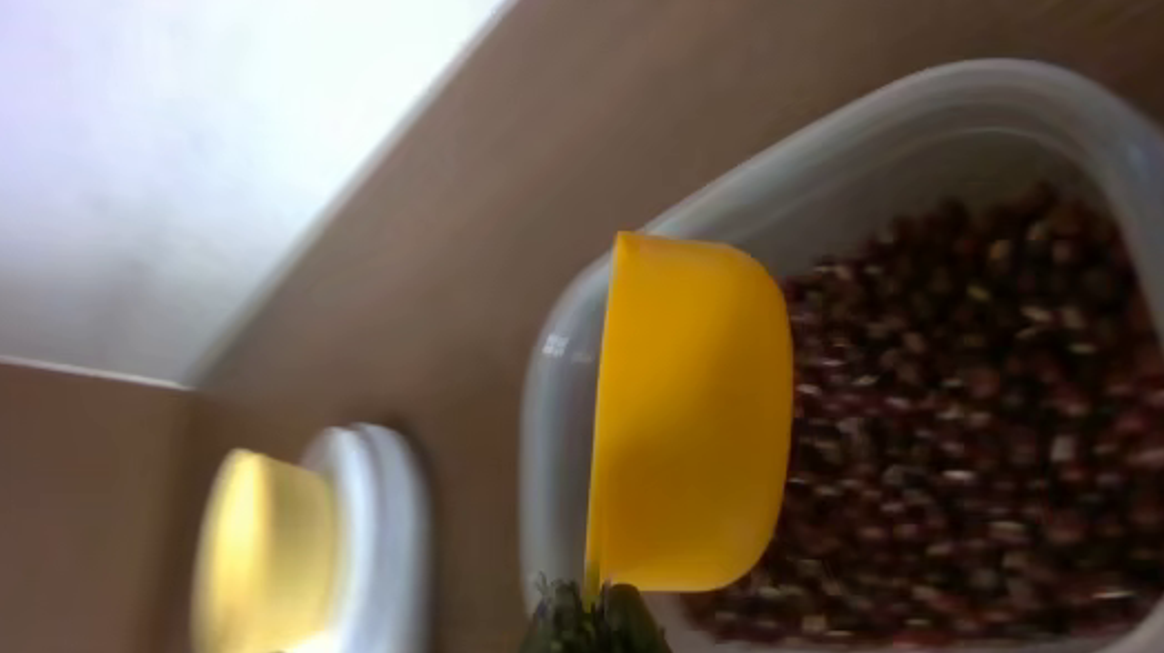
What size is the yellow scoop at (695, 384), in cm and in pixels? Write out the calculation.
Real size ≈ 5.5 cm
Endpoints: (680, 589), (706, 244)
Size in the image = √((706 - 680)² + (589 - 244)²) = 346 px
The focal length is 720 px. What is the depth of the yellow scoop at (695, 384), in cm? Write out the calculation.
Distance = focal length · real size / size in the image = 720 · 5.5 / 346 = 11.4 cm
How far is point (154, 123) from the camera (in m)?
0.571
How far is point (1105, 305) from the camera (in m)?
0.132
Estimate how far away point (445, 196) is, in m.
0.486
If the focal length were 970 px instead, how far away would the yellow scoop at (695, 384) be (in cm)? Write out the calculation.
Distance = focal length · real size / size in the image = 970 · 5.5 / 346 = 15.4 cm
